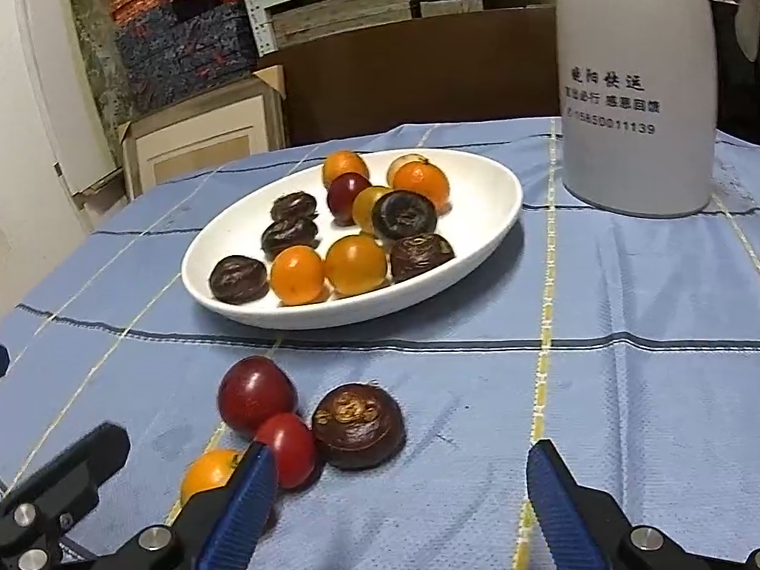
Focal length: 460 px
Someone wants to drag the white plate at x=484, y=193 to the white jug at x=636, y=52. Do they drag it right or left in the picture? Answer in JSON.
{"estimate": "right"}
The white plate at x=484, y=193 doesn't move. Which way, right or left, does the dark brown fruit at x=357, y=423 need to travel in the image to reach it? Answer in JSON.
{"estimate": "right"}
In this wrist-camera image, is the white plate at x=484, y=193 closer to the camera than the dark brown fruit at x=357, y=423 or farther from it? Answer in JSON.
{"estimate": "farther"}
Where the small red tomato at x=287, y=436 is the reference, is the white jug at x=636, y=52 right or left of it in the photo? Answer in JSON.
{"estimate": "right"}
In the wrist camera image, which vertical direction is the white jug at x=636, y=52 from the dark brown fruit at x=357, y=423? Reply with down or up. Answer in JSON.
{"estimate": "up"}
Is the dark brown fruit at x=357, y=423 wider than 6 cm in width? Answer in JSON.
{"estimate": false}
